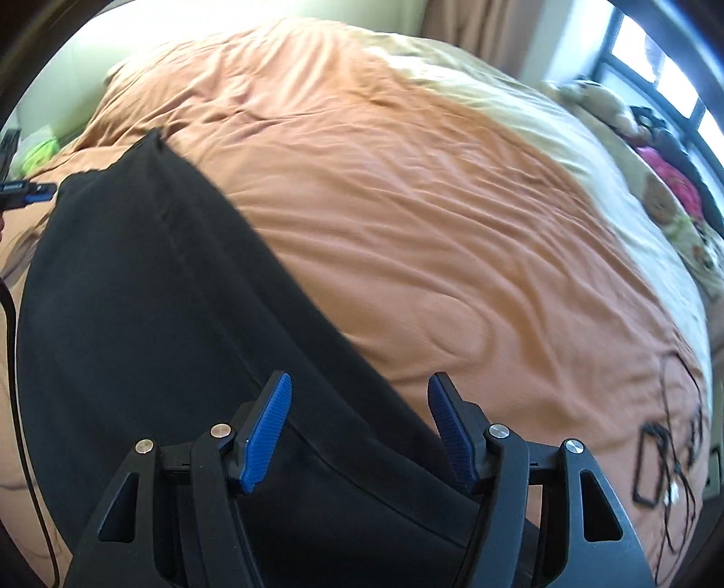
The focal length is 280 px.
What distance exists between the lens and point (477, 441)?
71mm

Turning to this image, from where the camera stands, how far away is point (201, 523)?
1.54 inches

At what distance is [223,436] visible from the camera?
7.1cm

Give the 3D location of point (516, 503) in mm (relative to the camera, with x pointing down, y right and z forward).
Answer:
(46, 36, 45)

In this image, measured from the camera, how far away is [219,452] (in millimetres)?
64

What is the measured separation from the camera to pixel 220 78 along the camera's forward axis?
338 millimetres

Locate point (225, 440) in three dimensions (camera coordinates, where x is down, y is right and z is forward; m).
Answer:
(0.040, -0.038, 0.069)

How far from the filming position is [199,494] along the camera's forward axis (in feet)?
0.155

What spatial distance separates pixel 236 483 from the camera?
0.190ft

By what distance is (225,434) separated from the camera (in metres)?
0.072

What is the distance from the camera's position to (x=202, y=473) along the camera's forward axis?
0.054m
